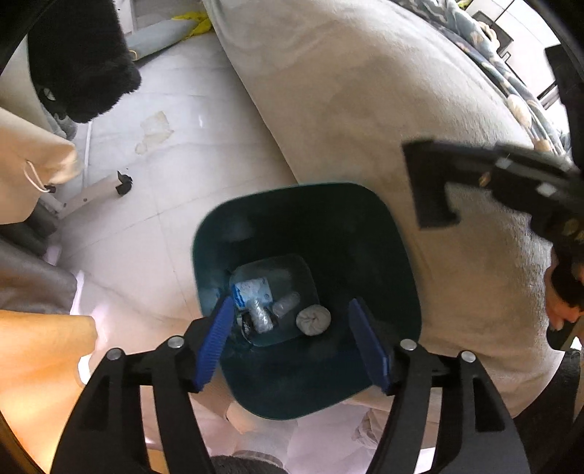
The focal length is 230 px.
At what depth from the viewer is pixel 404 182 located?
0.725ft

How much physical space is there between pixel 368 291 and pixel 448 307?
139mm

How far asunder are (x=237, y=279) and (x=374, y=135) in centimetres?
36.0

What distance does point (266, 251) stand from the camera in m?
0.435

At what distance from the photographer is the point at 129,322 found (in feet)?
1.250

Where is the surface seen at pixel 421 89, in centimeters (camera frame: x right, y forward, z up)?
(14.0, 16.8, 16.2)

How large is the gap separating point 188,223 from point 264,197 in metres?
0.317

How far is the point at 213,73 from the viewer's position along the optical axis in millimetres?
617

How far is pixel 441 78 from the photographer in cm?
15.2

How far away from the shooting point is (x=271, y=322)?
42.0 centimetres

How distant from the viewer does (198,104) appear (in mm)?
565

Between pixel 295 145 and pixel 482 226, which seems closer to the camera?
pixel 482 226

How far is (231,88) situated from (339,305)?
2.402 ft

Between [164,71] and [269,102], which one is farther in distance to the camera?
[164,71]

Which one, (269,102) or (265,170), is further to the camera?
(265,170)

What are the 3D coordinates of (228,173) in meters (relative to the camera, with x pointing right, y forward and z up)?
(-0.153, 0.524, 0.169)

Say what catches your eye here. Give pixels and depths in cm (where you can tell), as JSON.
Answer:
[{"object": "crushed clear bottle", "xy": [263, 317]}, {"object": "dark teal bin", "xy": [329, 226], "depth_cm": 34.9}, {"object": "blue-and-white wrapper", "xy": [252, 290], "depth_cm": 44.1}, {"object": "grey paper ball", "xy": [313, 320], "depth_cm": 43.0}]

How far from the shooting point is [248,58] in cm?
43.1
